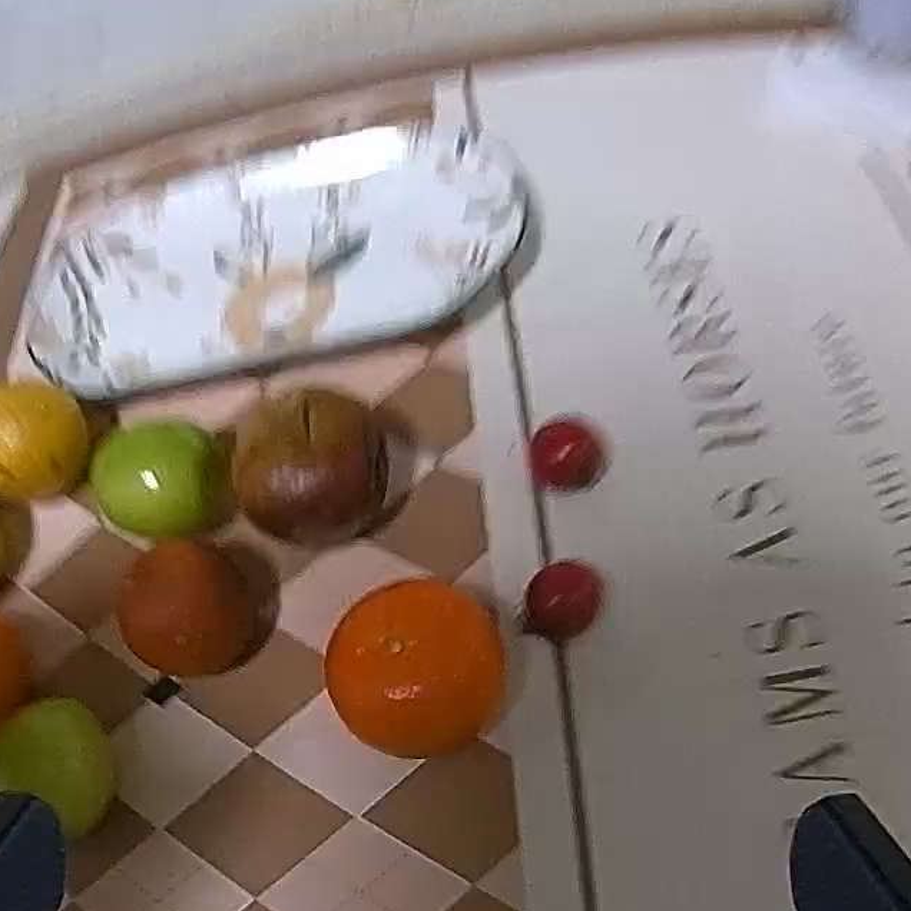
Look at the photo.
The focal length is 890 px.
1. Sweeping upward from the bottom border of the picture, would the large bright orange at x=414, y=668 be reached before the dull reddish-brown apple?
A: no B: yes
B: yes
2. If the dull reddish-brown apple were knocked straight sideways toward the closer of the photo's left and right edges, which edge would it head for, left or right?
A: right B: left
B: left
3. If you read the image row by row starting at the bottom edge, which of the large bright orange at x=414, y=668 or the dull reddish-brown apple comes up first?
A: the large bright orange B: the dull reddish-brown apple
A: the large bright orange
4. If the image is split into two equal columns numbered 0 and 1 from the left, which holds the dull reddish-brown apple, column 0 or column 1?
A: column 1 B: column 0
B: column 0
